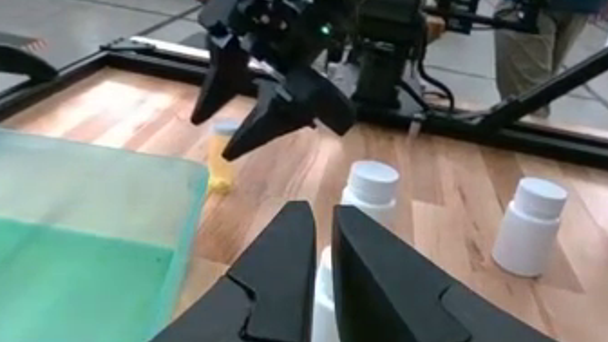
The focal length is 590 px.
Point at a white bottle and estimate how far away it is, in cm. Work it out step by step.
Position in the image: (529, 230)
Edge pixels: (513, 274), (547, 182)
Size in the image = sqrt((547 - 513)^2 + (274 - 182)^2) = 98 px
True size ≈ 7.9 cm
Depth = focal length * true size / size in the image = 590 * 7.9 / 98 = 47.6 cm
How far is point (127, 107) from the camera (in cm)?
67.3
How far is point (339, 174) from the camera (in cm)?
59.1
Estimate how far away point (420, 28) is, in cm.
69.8
